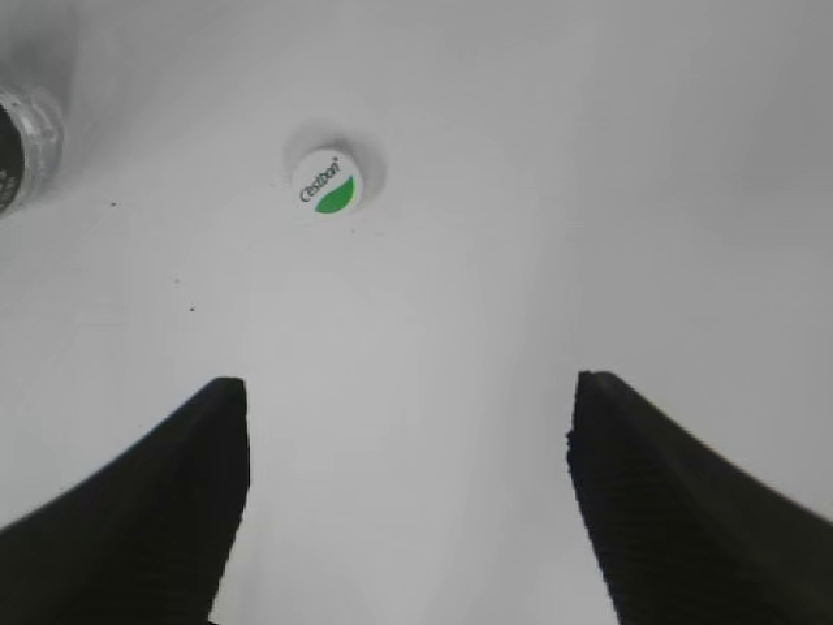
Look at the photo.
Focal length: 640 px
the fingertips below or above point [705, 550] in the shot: Above
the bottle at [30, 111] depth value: 253 mm
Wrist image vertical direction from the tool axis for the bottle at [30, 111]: Up
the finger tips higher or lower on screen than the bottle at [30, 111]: Lower
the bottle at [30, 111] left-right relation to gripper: Left
